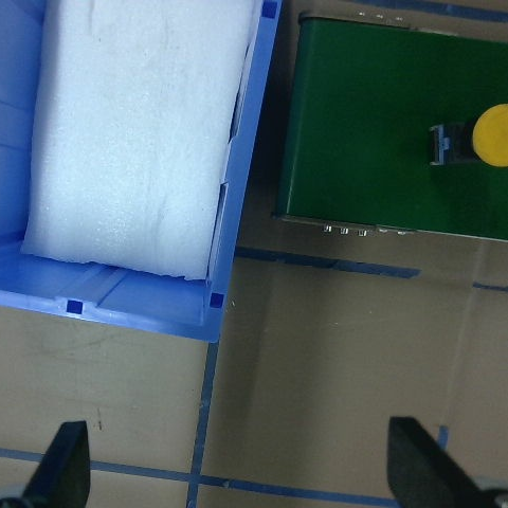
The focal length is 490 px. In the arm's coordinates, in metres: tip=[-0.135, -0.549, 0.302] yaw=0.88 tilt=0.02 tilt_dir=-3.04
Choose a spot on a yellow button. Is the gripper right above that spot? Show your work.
Yellow button: at (503, 131)
Where the gripper would land: (221, 315)
Error right in the image: about 0.174 m
Error up in the image: about 0.115 m
Image right, in the arm's axes = (cos(yaw), sin(yaw)) = (cos(0.88), sin(0.88)) = (0.637, 0.771)
Image up, in the arm's axes = (-sin(yaw), cos(yaw)) = (-0.771, 0.637)
Move = error right * image right + error up * image up = 0.174 * (0.637, 0.771) + 0.115 * (-0.771, 0.637) = (0.022, 0.207) m
Goal = tip + move = (-0.135, -0.549) + (0.022, 0.207) = (-0.113, -0.342) m
Distance to move = sqrt(0.022^2 + 0.207^2) = 0.208 m
Lined up (within 0.02 m)? 0.208 >= 0.02, so no
